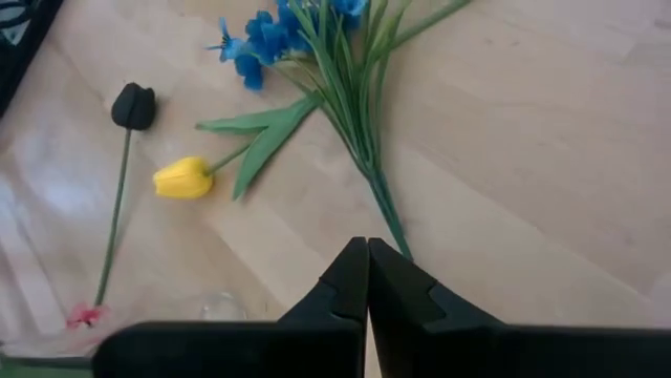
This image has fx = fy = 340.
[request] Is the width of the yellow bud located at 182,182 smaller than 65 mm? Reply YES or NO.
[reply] YES.
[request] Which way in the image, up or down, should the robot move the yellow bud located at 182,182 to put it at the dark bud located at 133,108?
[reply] Up.
